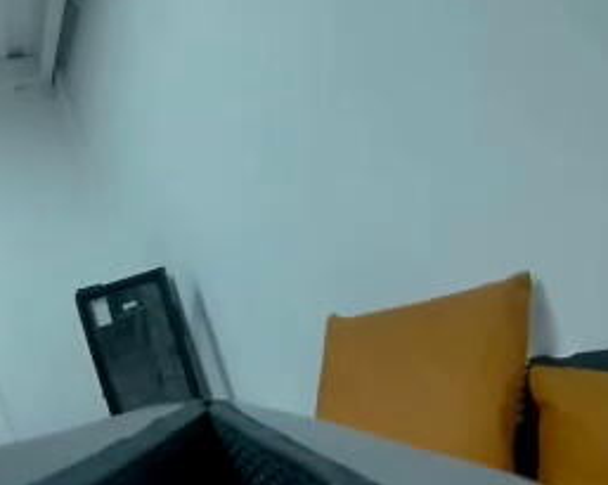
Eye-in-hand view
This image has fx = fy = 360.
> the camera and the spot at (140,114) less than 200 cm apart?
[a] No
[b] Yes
[b]
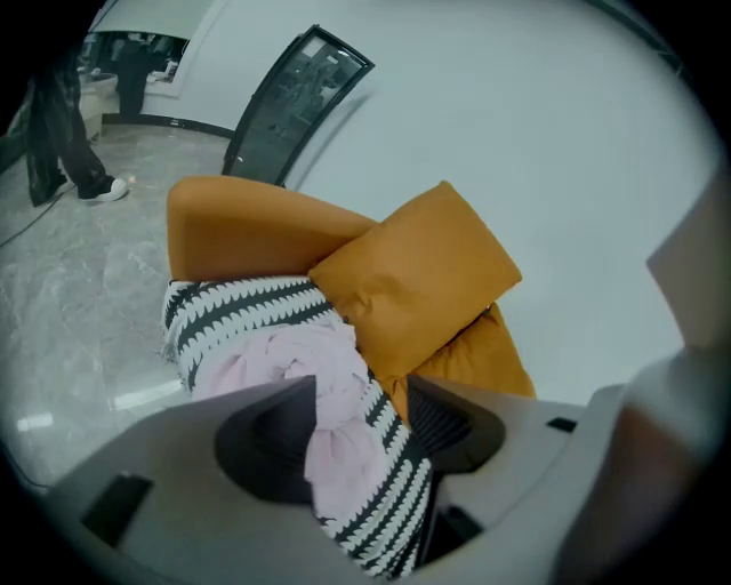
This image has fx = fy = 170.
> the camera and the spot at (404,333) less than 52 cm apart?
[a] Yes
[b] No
[a]
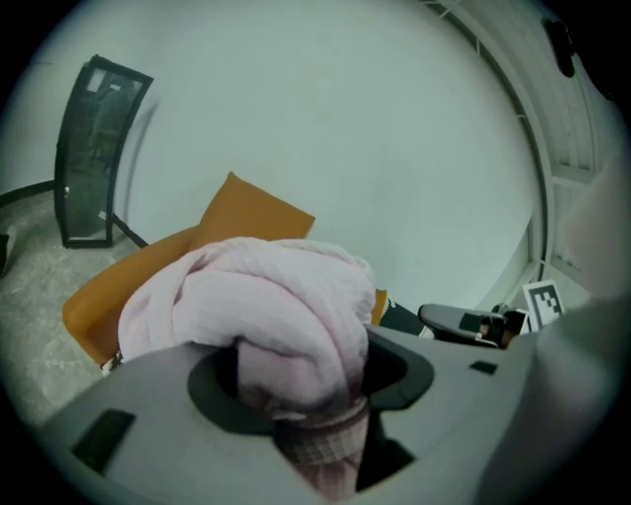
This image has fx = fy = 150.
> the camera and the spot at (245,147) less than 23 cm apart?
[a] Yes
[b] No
[b]
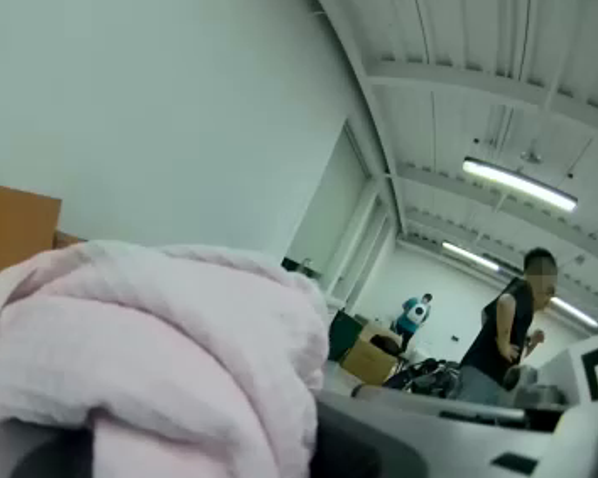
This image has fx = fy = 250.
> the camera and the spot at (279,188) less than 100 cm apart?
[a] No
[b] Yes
[a]
